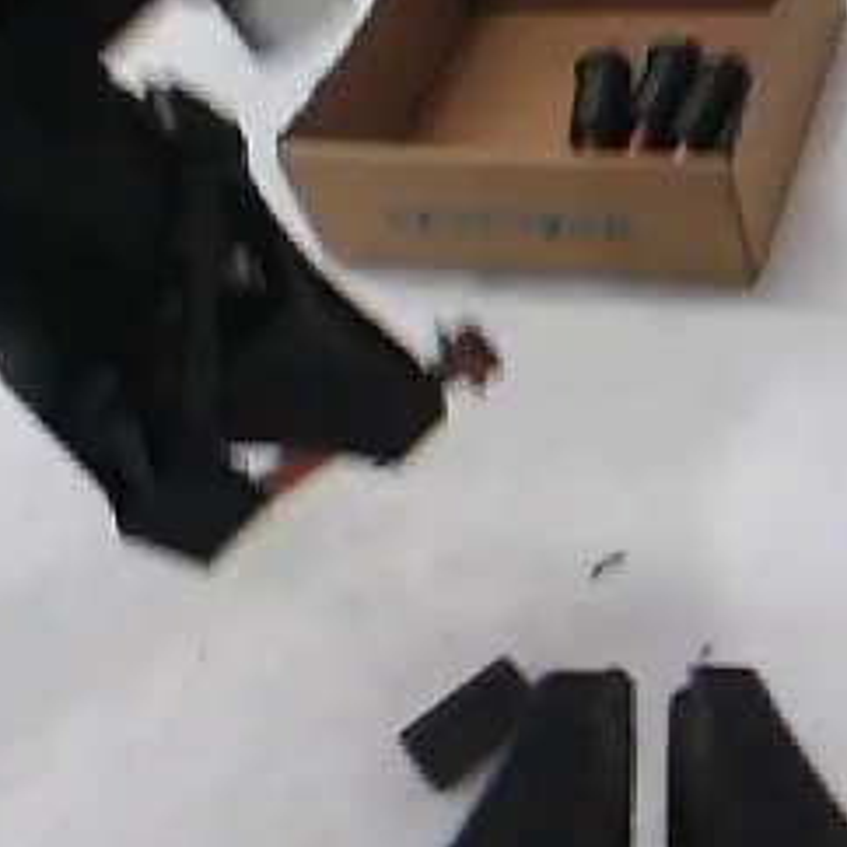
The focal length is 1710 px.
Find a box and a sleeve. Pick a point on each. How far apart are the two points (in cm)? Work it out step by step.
Box: pixel (428, 211), depth ≈ 52.3 cm
Sleeve: pixel (460, 726), depth ≈ 41.4 cm
Difference across the image ≈ 13.4 cm
Depth difference = 52.3 − 41.4 = 10.9 cm
Distance = √(difference across the image² + depth difference²) = √(13.4² + 10.9²) = 17.3 cm
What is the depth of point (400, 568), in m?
0.464
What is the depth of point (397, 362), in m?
0.359
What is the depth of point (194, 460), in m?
0.318
